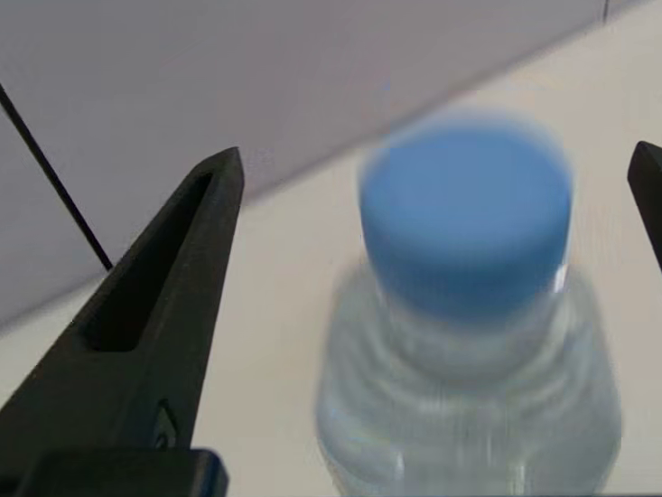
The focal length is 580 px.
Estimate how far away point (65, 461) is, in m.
0.059
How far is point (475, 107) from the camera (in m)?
0.412
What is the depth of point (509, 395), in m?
0.250
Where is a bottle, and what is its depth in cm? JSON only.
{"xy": [468, 398], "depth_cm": 25.1}
